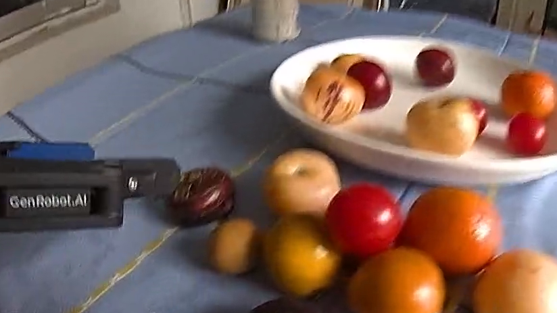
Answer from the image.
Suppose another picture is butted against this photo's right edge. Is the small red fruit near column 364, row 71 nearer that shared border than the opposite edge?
yes
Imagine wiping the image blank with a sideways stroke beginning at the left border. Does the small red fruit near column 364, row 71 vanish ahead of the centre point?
no
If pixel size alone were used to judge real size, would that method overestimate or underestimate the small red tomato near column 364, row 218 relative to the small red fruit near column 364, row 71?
overestimate
